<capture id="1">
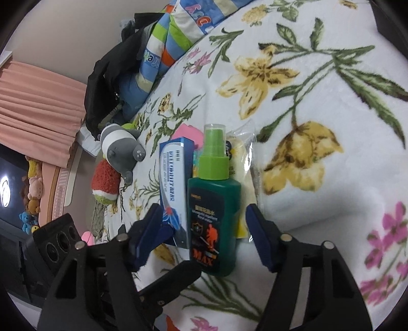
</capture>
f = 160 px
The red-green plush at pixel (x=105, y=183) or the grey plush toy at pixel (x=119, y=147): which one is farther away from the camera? the red-green plush
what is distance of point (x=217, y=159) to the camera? 12.3 cm
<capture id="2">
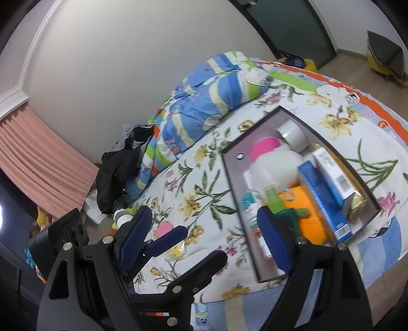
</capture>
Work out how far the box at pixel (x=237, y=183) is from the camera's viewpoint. 35.8 cm
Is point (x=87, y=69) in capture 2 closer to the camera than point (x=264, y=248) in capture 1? no
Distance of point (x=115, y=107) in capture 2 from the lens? 121.4 cm
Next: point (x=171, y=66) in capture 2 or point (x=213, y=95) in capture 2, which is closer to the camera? point (x=213, y=95) in capture 2
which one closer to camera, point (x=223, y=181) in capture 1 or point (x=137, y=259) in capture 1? point (x=137, y=259) in capture 1
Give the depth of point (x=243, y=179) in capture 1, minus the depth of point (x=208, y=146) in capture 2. -56.3 cm
